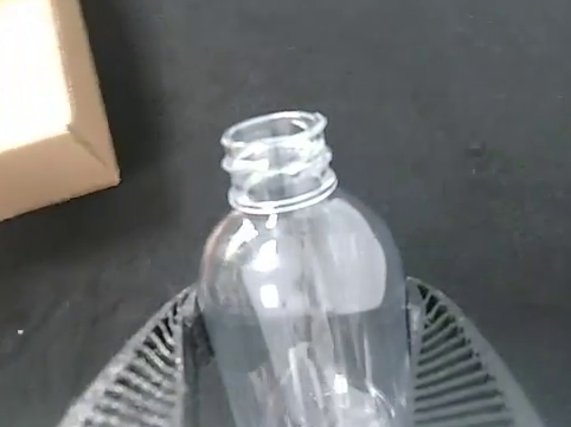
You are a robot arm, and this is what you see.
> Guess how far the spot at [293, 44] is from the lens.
About 26.8 cm.
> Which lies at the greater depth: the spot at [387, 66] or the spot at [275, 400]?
The spot at [387, 66].
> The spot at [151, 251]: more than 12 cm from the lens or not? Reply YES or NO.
YES.
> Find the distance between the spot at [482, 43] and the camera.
About 25.7 cm.
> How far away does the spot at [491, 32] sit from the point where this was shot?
About 25.8 cm.
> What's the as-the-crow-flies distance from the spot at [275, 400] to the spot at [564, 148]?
About 18.7 cm.
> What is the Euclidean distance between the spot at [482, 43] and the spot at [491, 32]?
About 0.7 cm.
